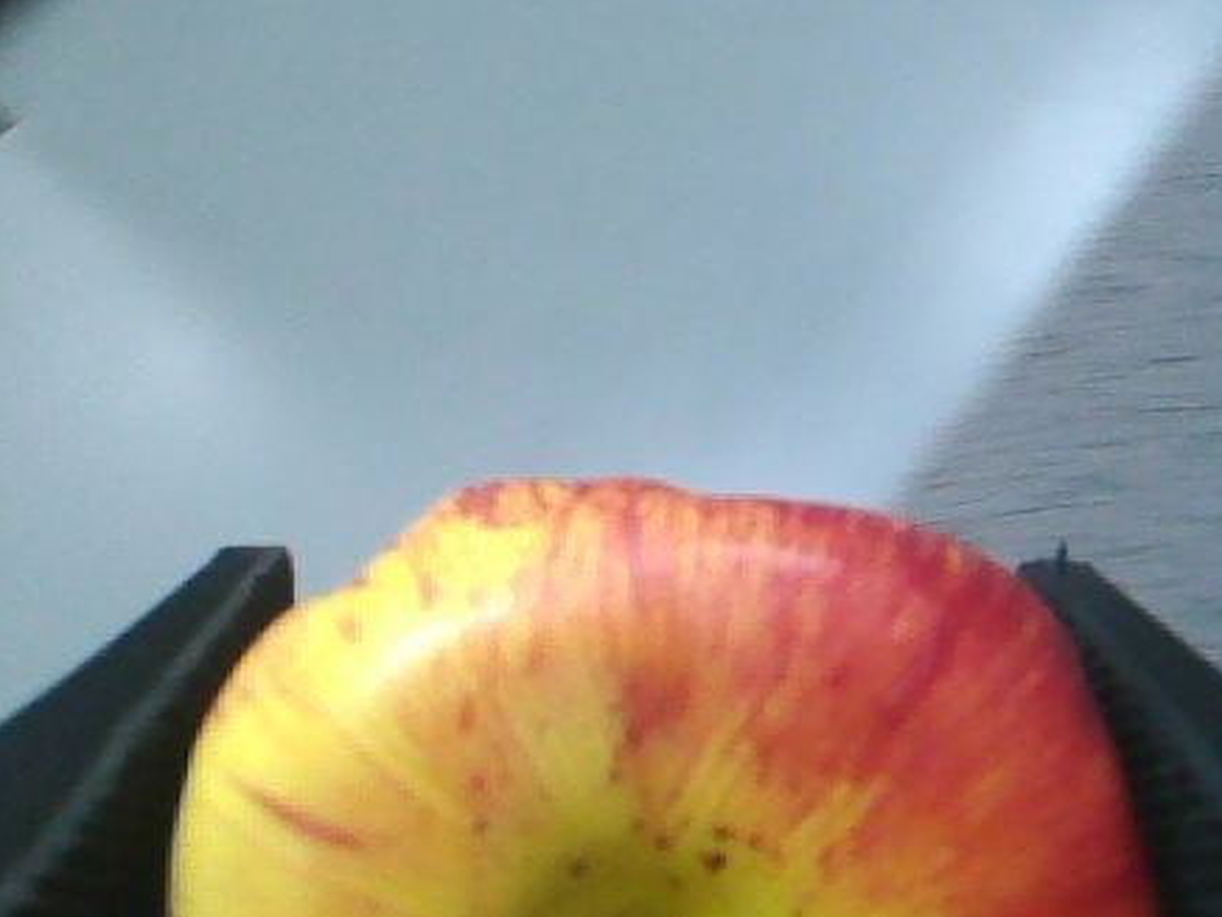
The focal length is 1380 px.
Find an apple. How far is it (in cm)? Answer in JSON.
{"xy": [632, 752], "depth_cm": 8.4}
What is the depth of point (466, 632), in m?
0.09
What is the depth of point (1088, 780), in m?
0.09
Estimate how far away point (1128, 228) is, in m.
0.31
